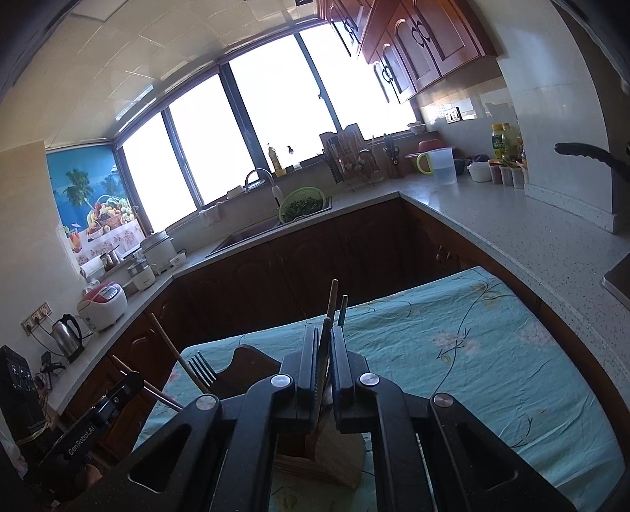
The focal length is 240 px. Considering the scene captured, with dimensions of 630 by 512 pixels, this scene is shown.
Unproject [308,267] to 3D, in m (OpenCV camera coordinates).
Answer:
(-0.065, -0.013, 1.329)

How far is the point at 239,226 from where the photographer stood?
74.12 inches

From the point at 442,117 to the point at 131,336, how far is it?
230.2 centimetres

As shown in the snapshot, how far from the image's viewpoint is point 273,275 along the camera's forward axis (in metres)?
1.354

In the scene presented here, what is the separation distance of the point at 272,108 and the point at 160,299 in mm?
1642

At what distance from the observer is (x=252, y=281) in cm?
137.2

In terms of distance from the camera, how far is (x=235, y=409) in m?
0.065

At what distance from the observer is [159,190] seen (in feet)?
6.095

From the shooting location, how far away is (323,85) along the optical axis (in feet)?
5.071

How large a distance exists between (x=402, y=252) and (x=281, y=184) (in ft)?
3.381

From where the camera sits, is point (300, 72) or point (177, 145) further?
point (177, 145)

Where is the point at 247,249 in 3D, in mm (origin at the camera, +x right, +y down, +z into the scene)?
(-396, -110, 1290)

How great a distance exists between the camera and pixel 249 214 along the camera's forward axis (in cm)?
184.6

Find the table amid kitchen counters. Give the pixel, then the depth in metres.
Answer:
[492, 220], 0.471 metres

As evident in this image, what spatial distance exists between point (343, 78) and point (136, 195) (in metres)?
2.188

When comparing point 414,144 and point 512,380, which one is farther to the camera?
point 414,144

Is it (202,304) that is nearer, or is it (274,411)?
(274,411)

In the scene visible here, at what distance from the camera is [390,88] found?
4.336 feet
